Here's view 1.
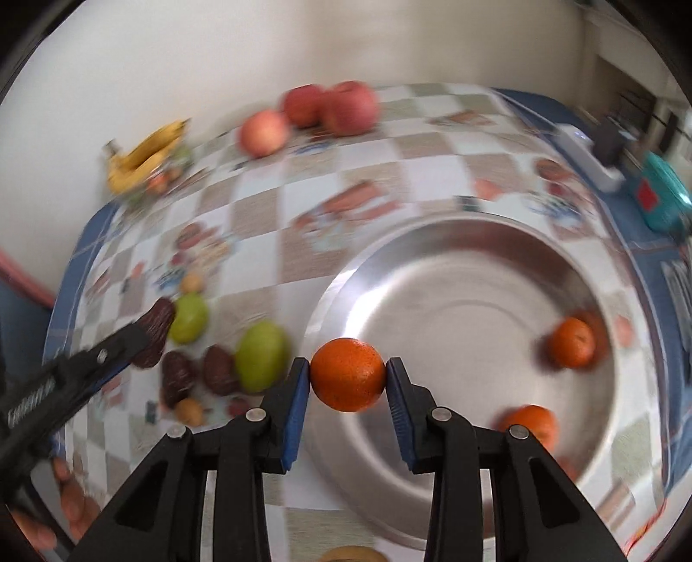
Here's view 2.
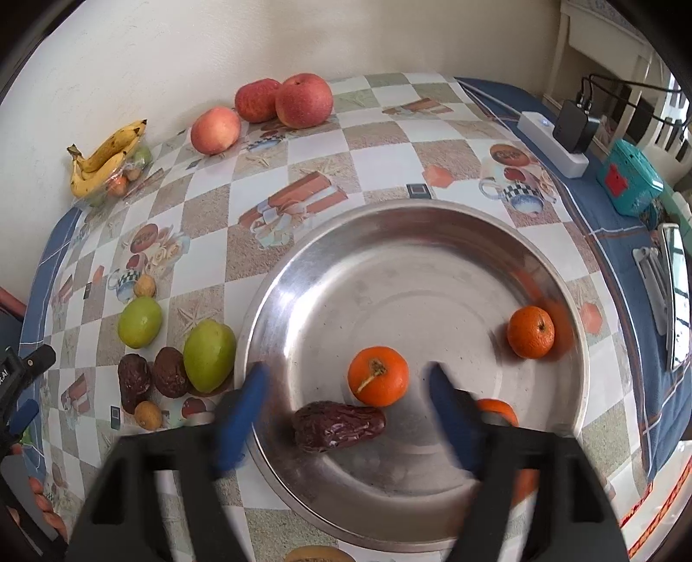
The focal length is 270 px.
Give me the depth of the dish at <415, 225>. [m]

0.184 meters

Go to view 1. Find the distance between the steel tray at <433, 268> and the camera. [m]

0.194 meters

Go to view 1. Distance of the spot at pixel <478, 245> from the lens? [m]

0.184 meters

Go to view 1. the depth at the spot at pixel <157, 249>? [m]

0.291 meters

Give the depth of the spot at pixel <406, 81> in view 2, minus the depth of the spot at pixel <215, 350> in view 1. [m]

0.125 meters

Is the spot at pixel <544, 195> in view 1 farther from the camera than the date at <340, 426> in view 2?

yep

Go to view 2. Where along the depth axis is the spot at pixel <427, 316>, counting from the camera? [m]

0.177 meters

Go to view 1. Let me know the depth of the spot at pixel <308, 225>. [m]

0.241 meters

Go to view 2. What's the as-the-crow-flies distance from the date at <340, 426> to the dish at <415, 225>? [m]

0.144 meters

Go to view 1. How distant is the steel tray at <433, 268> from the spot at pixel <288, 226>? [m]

0.140 meters

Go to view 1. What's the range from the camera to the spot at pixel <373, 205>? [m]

0.233 meters

